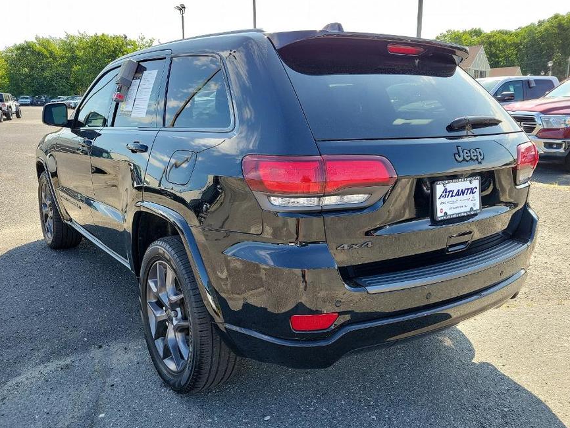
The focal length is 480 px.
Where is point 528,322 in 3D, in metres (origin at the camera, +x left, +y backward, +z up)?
(-1.71, -3.33, -0.76)

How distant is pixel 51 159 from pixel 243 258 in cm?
347

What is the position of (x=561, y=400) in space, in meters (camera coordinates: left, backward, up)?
(-1.45, -2.50, -0.98)

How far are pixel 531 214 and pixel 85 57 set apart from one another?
7794 cm

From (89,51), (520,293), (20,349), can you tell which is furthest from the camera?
(89,51)

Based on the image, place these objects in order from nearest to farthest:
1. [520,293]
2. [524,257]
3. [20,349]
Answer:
[524,257] → [20,349] → [520,293]

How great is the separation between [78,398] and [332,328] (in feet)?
5.04

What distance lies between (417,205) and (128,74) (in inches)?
89.2

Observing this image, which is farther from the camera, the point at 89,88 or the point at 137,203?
the point at 89,88

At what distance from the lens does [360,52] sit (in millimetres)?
2319

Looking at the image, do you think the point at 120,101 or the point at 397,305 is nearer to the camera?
the point at 397,305

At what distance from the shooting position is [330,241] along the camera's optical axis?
1.89 metres

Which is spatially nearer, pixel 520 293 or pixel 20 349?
pixel 20 349

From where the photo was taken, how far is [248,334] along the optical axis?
209 centimetres

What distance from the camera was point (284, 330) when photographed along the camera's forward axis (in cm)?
198

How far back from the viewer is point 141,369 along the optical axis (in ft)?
9.38

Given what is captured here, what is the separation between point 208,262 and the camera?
2.17m

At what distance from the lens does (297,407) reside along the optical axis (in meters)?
2.48

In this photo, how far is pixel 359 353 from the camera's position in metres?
2.09

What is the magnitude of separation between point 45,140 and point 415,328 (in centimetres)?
426

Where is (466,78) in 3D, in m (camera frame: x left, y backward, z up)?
(-1.09, -2.82, 0.81)

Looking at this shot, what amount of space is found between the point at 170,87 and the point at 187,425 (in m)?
1.87

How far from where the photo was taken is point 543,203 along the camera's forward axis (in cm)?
647
